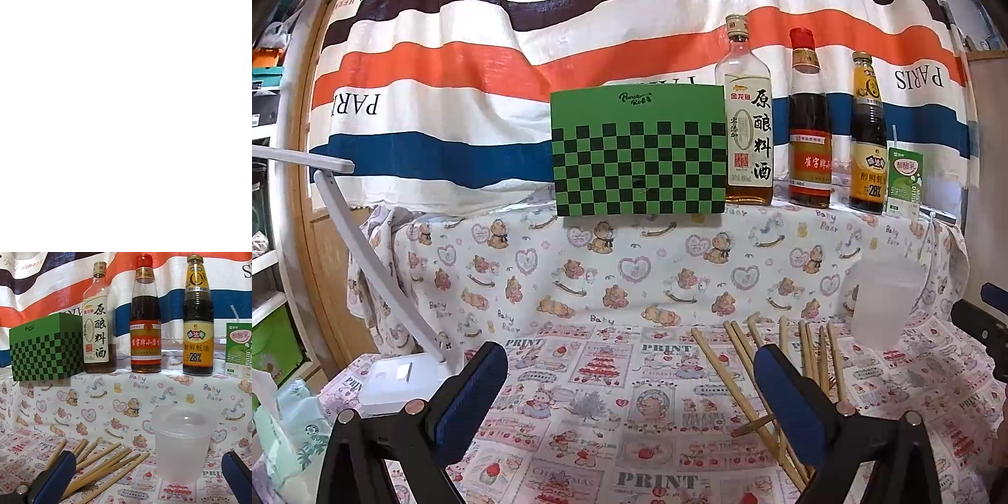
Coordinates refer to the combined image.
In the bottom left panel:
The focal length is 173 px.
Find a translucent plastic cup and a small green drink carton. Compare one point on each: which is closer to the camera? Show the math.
Translucent plastic cup: pixel (181, 446), depth ≈ 20.8 cm
Small green drink carton: pixel (242, 350), depth ≈ 27.5 cm
Compare the depths: 20.8 < 27.5
Closer: translucent plastic cup
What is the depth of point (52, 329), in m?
0.268
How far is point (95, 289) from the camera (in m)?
0.287
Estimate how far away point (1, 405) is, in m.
0.384
